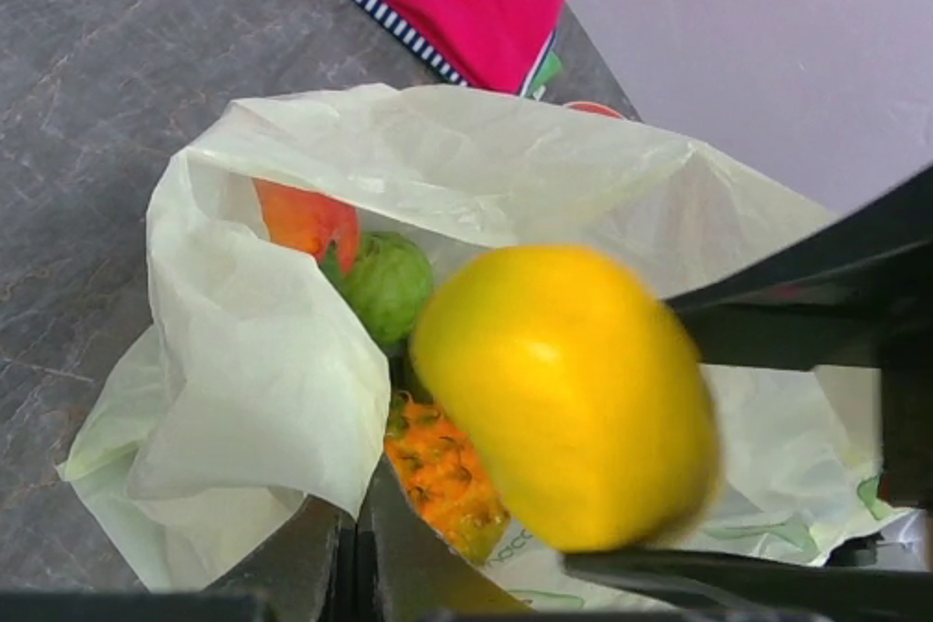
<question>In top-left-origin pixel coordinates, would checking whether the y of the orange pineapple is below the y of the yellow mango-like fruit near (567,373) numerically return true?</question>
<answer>No</answer>
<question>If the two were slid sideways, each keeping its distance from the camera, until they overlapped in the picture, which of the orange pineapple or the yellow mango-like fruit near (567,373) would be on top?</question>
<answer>The yellow mango-like fruit</answer>
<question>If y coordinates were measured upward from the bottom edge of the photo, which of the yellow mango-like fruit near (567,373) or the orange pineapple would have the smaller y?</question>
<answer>The orange pineapple</answer>
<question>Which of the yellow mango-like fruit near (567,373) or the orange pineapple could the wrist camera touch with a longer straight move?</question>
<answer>The orange pineapple</answer>
